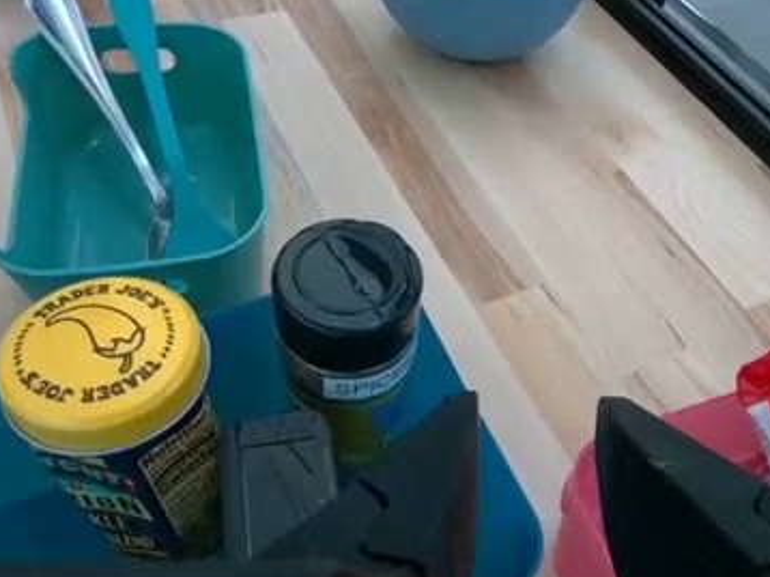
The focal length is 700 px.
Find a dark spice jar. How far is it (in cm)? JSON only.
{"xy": [349, 270], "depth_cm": 20.5}
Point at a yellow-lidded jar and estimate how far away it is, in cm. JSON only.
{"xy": [100, 369], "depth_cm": 17.0}
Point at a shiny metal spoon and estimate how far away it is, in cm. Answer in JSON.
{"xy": [72, 44], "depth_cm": 30.3}
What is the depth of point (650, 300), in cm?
35.9
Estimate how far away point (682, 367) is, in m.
0.34
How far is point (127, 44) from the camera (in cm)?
33.0
